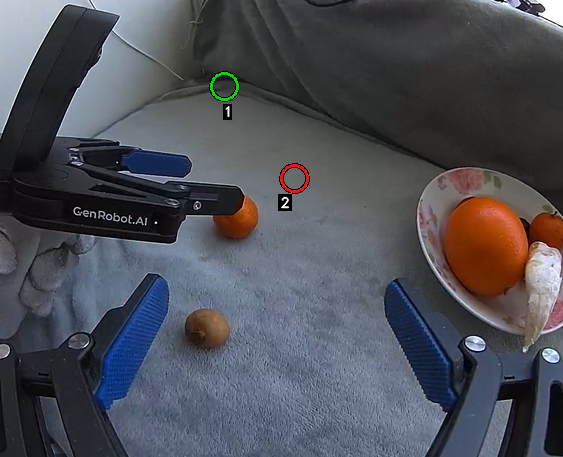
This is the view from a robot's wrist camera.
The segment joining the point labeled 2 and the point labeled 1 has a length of 25.0 cm.
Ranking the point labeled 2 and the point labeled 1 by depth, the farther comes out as the point labeled 1.
